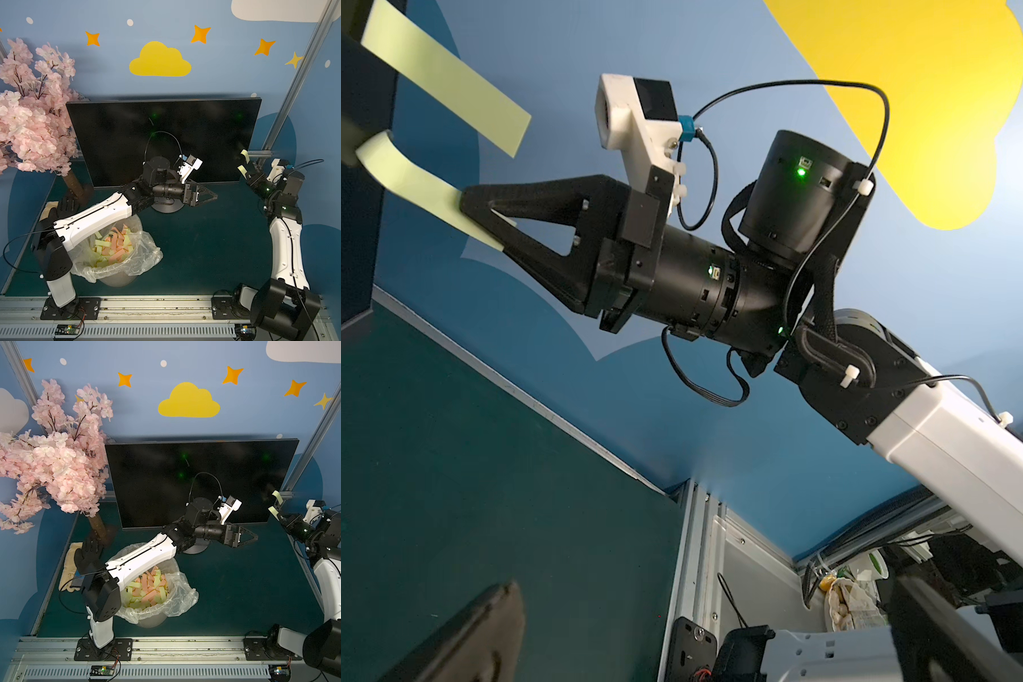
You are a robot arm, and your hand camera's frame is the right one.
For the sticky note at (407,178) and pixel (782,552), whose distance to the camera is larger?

pixel (782,552)

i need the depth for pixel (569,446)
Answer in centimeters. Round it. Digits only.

54

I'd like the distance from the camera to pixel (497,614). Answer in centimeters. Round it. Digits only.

8

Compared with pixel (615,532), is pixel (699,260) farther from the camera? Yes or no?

No

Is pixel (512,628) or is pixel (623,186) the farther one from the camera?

pixel (623,186)

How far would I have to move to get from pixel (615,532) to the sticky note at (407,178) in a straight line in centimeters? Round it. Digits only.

44

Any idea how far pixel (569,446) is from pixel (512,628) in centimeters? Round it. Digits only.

48

